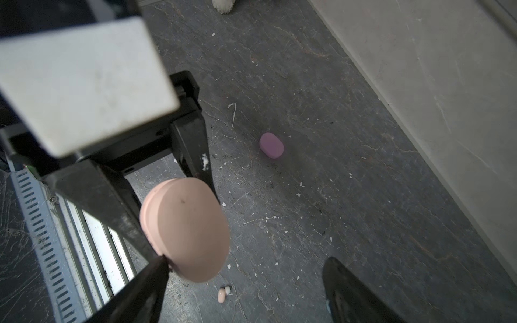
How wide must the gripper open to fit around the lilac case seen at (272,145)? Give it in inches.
2.4
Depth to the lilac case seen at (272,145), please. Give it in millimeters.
404
